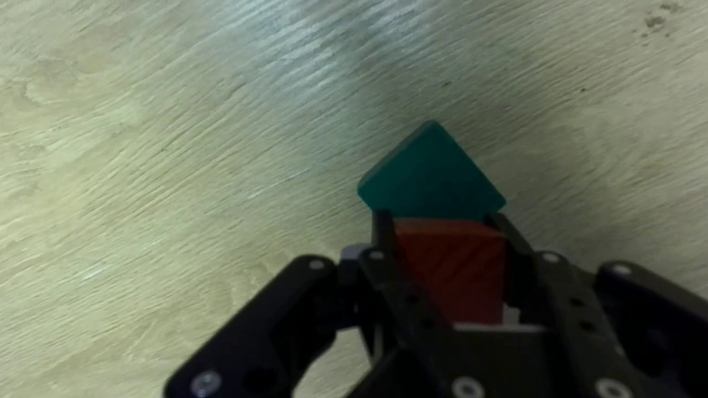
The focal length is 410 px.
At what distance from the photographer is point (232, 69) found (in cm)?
22.8

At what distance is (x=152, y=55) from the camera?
230 mm

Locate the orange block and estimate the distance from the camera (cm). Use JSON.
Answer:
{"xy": [454, 270], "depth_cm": 14.2}

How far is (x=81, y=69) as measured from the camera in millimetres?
234

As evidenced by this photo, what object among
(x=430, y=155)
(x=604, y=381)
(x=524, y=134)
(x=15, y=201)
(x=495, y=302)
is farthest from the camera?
(x=15, y=201)

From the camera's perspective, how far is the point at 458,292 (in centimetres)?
14.3

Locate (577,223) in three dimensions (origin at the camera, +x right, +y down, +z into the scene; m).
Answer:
(0.125, 0.014, 0.231)

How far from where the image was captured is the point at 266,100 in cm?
23.0

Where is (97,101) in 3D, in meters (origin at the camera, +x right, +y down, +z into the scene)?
(-0.152, -0.057, 0.237)

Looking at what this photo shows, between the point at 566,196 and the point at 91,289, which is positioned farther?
the point at 91,289

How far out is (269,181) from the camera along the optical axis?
0.781 ft

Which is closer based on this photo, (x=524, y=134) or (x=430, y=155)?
(x=430, y=155)

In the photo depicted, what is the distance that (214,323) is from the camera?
0.845 ft

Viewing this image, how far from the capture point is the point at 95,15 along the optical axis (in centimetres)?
22.8

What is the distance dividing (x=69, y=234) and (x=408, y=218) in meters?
0.21

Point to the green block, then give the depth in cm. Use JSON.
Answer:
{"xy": [434, 171], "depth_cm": 18.2}

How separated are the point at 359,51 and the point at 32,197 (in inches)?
8.59

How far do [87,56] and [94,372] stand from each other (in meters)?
0.20

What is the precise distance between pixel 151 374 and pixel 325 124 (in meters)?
0.20
